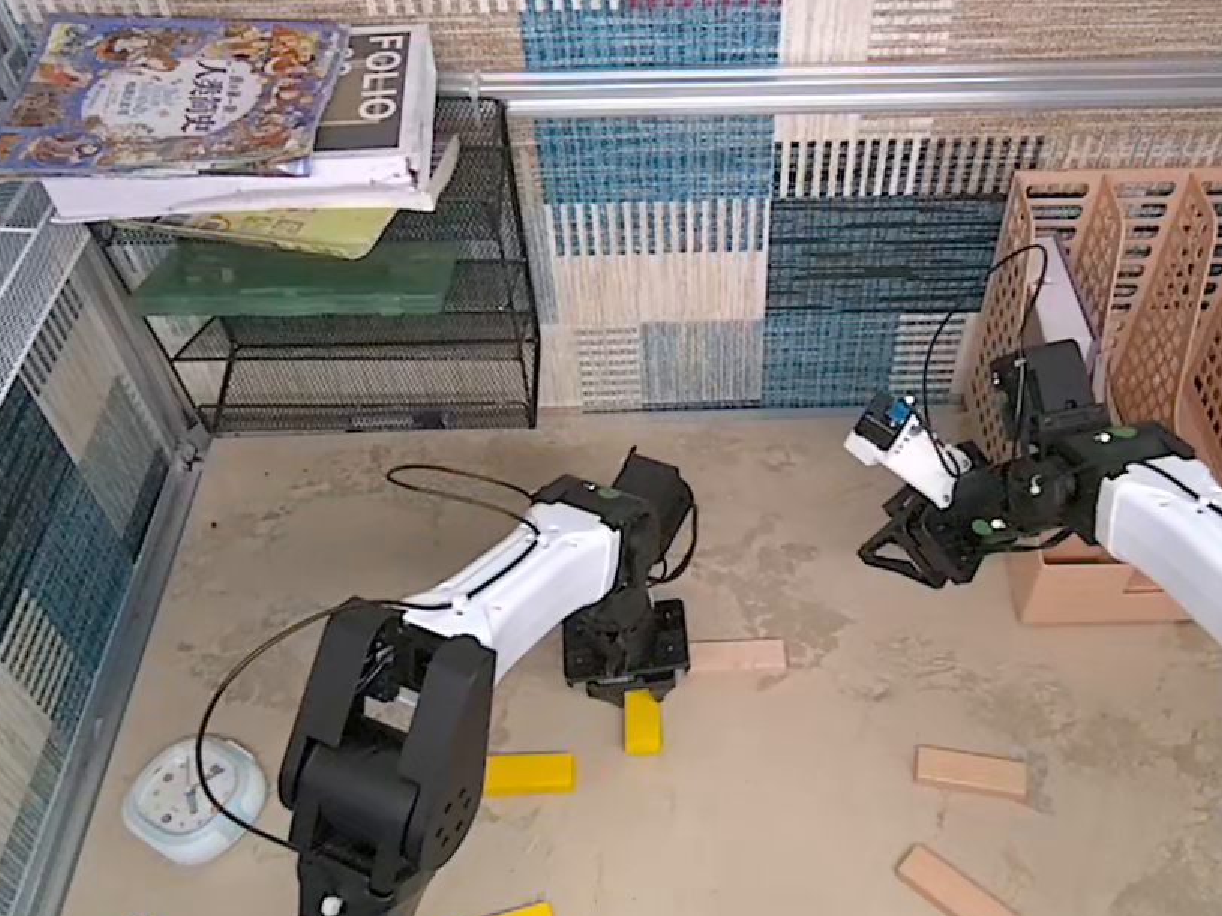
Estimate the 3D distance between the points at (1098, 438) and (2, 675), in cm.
87.2
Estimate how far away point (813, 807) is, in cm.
94.5
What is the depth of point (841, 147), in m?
1.032
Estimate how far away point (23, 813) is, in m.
0.967
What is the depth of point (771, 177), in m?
1.054
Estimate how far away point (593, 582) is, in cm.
74.3
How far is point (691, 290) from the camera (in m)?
1.160
